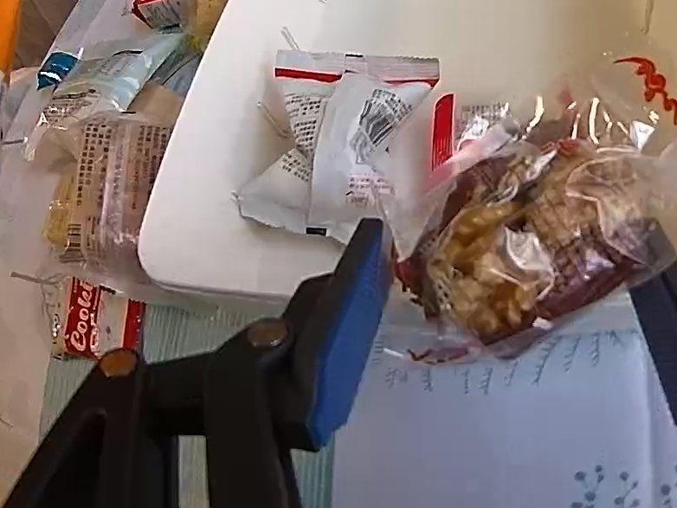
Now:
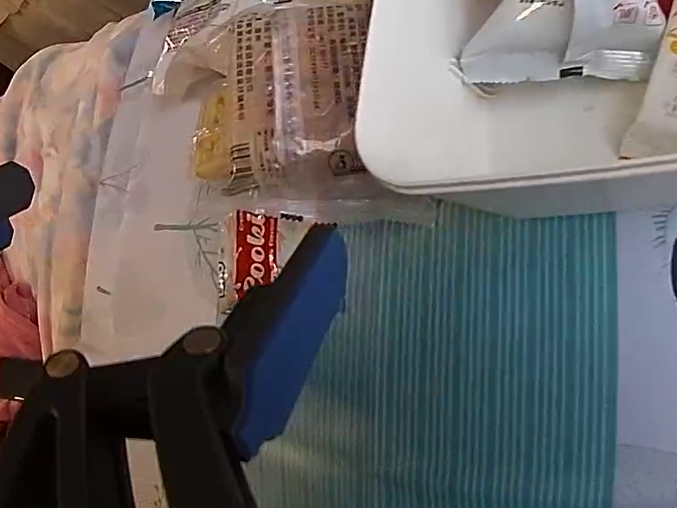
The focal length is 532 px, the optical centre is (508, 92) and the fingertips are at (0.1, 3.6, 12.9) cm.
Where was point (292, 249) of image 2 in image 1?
[109, 315]
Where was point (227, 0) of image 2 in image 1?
[89, 98]
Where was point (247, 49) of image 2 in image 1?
[90, 150]
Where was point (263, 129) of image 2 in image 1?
[93, 216]
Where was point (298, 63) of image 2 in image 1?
[125, 170]
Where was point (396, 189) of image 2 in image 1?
[158, 286]
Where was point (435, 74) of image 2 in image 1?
[217, 201]
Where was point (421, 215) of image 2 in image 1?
[203, 308]
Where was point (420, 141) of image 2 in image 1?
[198, 252]
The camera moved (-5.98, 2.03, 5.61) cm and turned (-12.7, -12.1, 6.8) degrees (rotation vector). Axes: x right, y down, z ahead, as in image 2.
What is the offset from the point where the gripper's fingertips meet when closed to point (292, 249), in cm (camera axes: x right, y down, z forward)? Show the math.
Same point in image 1: (109, 315)
Lens distortion: too large to triangulate
Depth ≈ 24.4 cm
Right of the camera ≈ -10.9 cm
Down from the camera ≈ 7.9 cm
Offset = (right, down, depth) - fingertips = (-10.9, 7.9, 24.4) - (0.1, 3.6, 12.9) = (-11.0, 4.3, 11.5) cm
Would closing now pinch that exact spot? no
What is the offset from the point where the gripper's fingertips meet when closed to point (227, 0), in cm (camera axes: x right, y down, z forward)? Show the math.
Same point in image 1: (89, 98)
Lens distortion: too large to triangulate
Depth ≈ 28.1 cm
Right of the camera ≈ -16.7 cm
Down from the camera ≈ -5.5 cm
Offset = (right, down, depth) - fingertips = (-16.7, -5.5, 28.1) - (0.1, 3.6, 12.9) = (-16.8, -9.1, 15.2) cm
Would closing now pinch that exact spot? no
